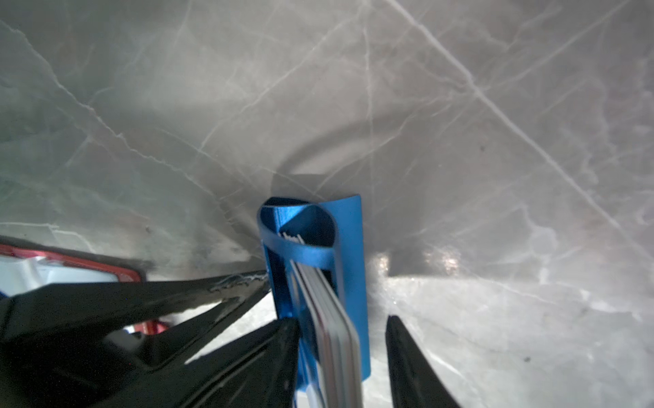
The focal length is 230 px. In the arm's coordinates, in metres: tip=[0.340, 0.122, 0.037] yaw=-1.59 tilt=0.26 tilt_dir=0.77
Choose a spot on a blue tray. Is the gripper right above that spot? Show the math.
Blue tray: pixel (350, 240)
Where the gripper would land: (338, 329)
Gap right in the image: about 0.001 m
Gap up in the image: about 0.028 m
Image right, in the arm's axes = (cos(yaw), sin(yaw)) = (cos(-1.59), sin(-1.59)) = (-0.019, -1.000)
Image up, in the arm's axes = (-sin(yaw), cos(yaw)) = (1.000, -0.019)
Move = gap right * image right + gap up * image up = 0.001 * (-0.019, -1.000) + 0.028 * (1.000, -0.019) = (0.028, -0.002) m
New position = tip + move = (0.340, 0.122) + (0.028, -0.002) = (0.368, 0.120) m
Length of the move = sqrt(0.028^2 + (-0.002)^2) = 0.028 m
Lined up (within 0.02 m)? 0.028 >= 0.02, so no
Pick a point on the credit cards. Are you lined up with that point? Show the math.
Credit cards: pixel (332, 339)
Where the gripper would land: (338, 329)
Gap right in the image: about 0.003 m
Gap up in the image: about 0.018 m, ignoring height (the point only appears below the landing spot because of the viewpoint)
Image right, in the arm's axes = (cos(yaw), sin(yaw)) = (cos(-1.59), sin(-1.59)) = (-0.019, -1.000)
Image up, in the arm's axes = (-sin(yaw), cos(yaw)) = (1.000, -0.019)
Move = gap right * image right + gap up * image up = 0.003 * (-0.019, -1.000) + 0.018 * (1.000, -0.019) = (0.018, -0.003) m
New position = tip + move = (0.340, 0.122) + (0.018, -0.003) = (0.358, 0.119) m
Length of the move = sqrt(0.018^2 + (-0.003)^2) = 0.018 m
Lined up (within 0.02 m)? 0.018 < 0.02, so yes
